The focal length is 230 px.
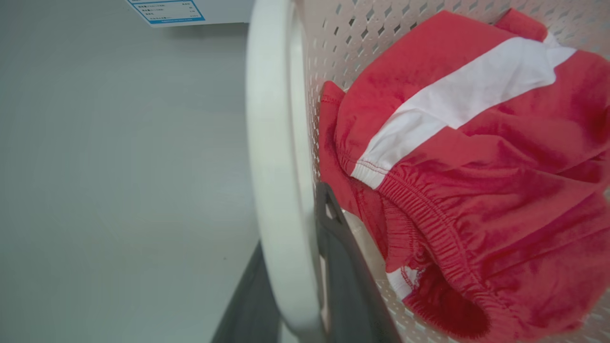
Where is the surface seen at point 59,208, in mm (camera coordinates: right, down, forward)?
(-306, 32, 274)

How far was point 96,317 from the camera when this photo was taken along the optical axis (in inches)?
10.81

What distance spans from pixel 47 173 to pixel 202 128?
7.92 inches

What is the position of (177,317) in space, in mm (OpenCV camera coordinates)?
(-149, 156, 265)

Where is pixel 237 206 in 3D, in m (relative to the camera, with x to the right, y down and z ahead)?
(-0.086, 0.030, 0.295)

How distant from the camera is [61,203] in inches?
10.81

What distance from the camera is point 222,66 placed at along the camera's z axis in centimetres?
29.2

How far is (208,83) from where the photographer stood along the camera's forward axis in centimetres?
29.0

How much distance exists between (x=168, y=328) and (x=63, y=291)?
0.140 metres

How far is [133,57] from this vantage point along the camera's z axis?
28.3 cm

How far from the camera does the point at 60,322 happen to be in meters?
0.270

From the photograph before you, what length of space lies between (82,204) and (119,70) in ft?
0.568

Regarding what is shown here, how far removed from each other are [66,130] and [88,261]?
6.51 inches

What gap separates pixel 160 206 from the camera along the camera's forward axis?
0.286 m

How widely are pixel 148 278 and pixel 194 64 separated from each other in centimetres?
27.3

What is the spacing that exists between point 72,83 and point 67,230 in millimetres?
185

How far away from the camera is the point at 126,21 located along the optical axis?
0.922ft

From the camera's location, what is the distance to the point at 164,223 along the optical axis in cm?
28.6
